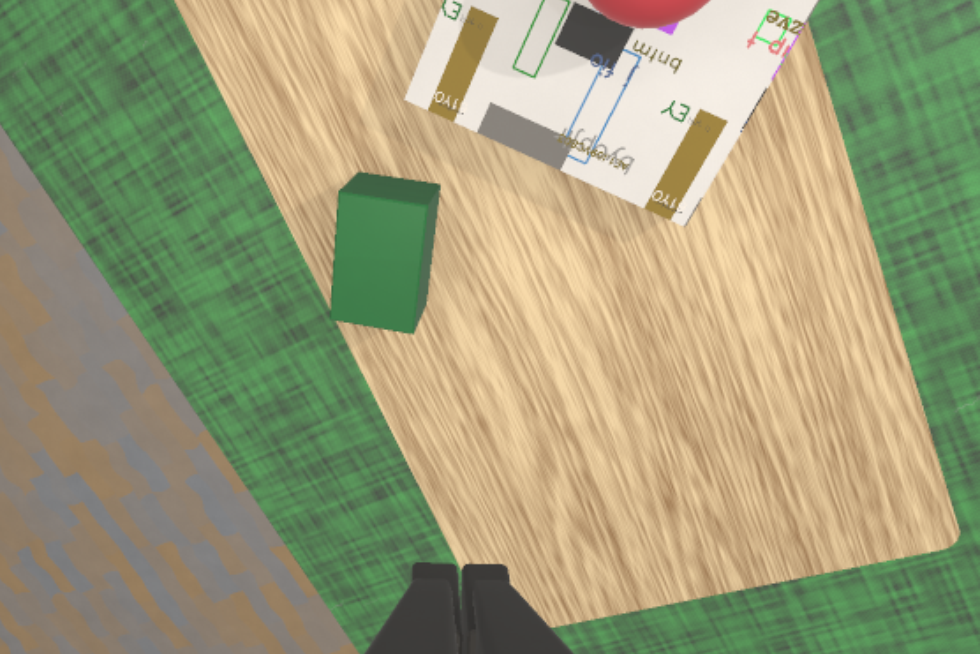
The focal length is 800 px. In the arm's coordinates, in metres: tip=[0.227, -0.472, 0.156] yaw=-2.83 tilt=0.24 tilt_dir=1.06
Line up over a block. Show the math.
Block: at (383, 251)
Spot straight below the gripper: (523, 247)
Error right in the image ≈ -0.062 m
Error up in the image ≈ 0.006 m
Image right, in the arm's axes = (cos(yaw), sin(yaw)) = (cos(-2.83), sin(-2.83)) = (-0.952, -0.307)
Image up, in the arm's axes = (-sin(yaw), cos(yaw)) = (0.307, -0.952)
Move = error right × image right + error up × image up = -0.062 × (-0.952, -0.307) + 0.006 × (0.307, -0.952) = (0.061, 0.013) m
New position = tip + move = (0.227, -0.472) + (0.061, 0.013) = (0.288, -0.459) m
Distance to move = √(0.061² + 0.013²) = 0.062 m
Already lined up (within 0.02 m)? 0.062 ≥ 0.02, so no
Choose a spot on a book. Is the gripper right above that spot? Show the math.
Book: at (626, 81)
Spot straight below the gripper: (523, 247)
Error right in the image ≈ 0.038 m
Error up in the image ≈ 0.085 m
Image right, in the arm's axes = (cos(yaw), sin(yaw)) = (cos(-2.83), sin(-2.83)) = (-0.952, -0.307)
Image up, in the arm's axes = (-sin(yaw), cos(yaw)) = (0.307, -0.952)
Move = error right × image right + error up × image up = 0.038 × (-0.952, -0.307) + 0.085 × (0.307, -0.952) = (-0.010, -0.093) m
New position = tip + move = (0.227, -0.472) + (-0.010, -0.093) = (0.217, -0.565) m
Distance to move = √((-0.010)² + (-0.093)²) = 0.094 m
Lined up (within 0.02 m)? 0.094 ≥ 0.02, so no
